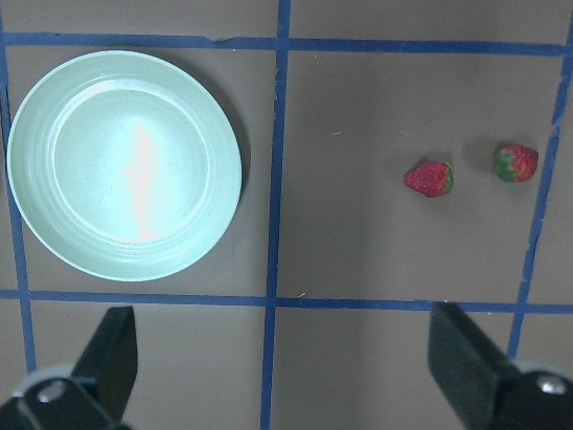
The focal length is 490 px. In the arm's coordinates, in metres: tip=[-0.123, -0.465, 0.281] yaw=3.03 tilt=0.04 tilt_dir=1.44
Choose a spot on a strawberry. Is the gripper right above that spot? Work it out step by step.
Strawberry: at (432, 179)
Going straight down, the gripper lands at: (267, 162)
Offset right in the image ≈ 0.136 m
Offset up in the image ≈ -0.013 m
Image right, in the arm's axes = (cos(yaw), sin(yaw)) = (cos(3.03), sin(3.03)) = (-0.994, 0.111)
Image up, in the arm's axes = (-sin(yaw), cos(yaw)) = (-0.111, -0.994)
Move = offset right * image right + offset up * image up = 0.136 * (-0.994, 0.111) + (-0.013) * (-0.111, -0.994) = (-0.134, 0.028) m
New position = tip + move = (-0.123, -0.465) + (-0.134, 0.028) = (-0.257, -0.437) m
Distance to move = sqrt((-0.134)^2 + 0.028^2) = 0.137 m
Lined up (within 0.02 m)? 0.137 >= 0.02, so no
